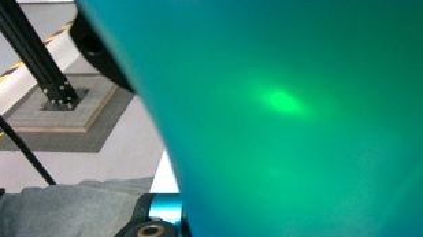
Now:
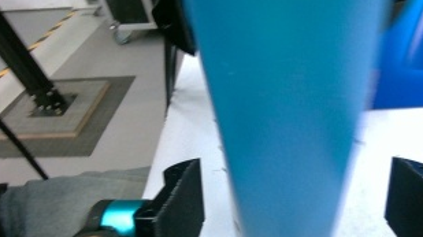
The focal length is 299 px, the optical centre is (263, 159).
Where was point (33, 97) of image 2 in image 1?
[45, 91]
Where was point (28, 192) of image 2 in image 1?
[22, 201]
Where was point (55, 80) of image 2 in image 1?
[68, 74]
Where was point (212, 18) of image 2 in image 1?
moved
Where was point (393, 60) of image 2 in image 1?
out of view
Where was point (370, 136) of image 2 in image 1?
hidden
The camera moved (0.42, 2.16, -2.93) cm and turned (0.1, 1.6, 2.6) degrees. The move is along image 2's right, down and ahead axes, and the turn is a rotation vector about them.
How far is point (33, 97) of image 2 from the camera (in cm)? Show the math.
Match in image 1: (45, 91)
Lens distortion: small
Corrected for the turn = (45, 91) rotated by (-0.1, -1.6, -2.6) degrees = (29, 100)
Shift in x = 29 - 33 = -4 px, too small to triangulate
Depth by eye ≈ 143.0 cm
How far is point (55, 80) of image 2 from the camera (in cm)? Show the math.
Match in image 1: (68, 74)
Lens distortion: small
Corrected for the turn = (68, 74) rotated by (-0.1, -1.6, -2.6) degrees = (52, 82)
Shift in x = 52 - 55 = -3 px, too small to triangulate
Depth by eye ≈ 169.8 cm
